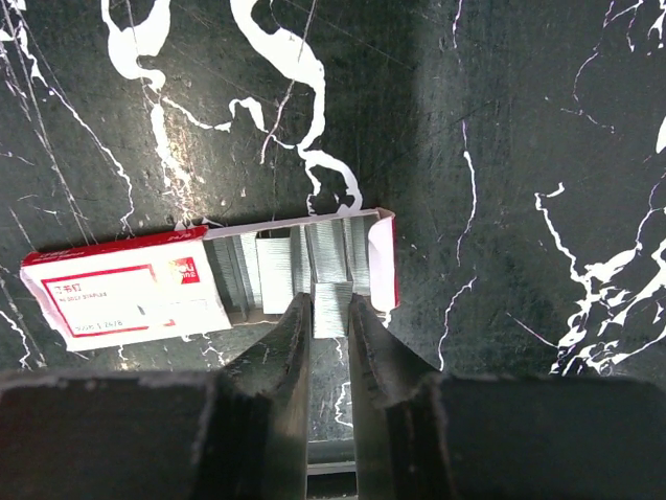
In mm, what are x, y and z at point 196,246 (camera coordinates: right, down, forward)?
(-47, -1, 142)

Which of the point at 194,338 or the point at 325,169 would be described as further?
the point at 194,338

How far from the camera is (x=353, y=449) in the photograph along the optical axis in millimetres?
205

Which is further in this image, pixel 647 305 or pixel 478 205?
pixel 647 305

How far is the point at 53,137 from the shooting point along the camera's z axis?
0.136 m

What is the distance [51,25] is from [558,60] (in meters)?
0.154

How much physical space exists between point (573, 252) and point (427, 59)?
93mm

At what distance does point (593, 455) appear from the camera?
30 mm

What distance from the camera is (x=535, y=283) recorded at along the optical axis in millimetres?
163

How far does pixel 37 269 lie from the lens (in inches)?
5.73

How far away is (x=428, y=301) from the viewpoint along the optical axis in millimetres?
166

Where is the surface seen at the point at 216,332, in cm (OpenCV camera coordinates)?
(-4.9, 3.4, 17.1)

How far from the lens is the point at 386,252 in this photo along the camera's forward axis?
5.57 inches

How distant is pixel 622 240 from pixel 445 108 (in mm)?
89

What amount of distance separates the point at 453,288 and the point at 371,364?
0.288 feet

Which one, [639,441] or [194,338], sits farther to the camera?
[194,338]

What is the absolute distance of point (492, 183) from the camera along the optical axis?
0.144 metres

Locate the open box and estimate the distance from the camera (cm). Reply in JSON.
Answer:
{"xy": [123, 292], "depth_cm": 14.9}
